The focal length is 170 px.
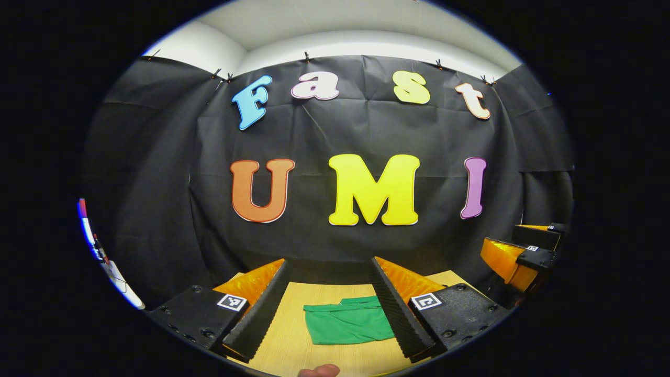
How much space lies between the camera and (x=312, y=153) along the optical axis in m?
0.570

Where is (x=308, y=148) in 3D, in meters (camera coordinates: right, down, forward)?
(-0.090, -0.171, 0.569)

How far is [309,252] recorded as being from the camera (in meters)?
0.593

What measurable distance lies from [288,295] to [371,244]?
0.402 metres

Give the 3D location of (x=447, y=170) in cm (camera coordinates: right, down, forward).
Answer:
(45.2, -9.3, 55.0)

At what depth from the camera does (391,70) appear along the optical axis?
1.744ft

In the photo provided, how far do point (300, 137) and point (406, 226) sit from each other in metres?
0.541

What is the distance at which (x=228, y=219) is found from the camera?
59.5 cm

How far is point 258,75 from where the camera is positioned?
56.7 centimetres

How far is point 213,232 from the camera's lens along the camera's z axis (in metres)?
0.599

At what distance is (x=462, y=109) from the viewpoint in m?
0.520

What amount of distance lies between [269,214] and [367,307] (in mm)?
525

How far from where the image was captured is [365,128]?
0.549 m

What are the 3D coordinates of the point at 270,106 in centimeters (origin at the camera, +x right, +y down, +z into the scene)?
(-25.9, -39.6, 57.0)

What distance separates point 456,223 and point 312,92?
0.863 metres

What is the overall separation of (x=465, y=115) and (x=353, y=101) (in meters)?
0.540

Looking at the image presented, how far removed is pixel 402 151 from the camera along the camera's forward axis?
0.551 m

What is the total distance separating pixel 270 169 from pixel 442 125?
0.716 metres
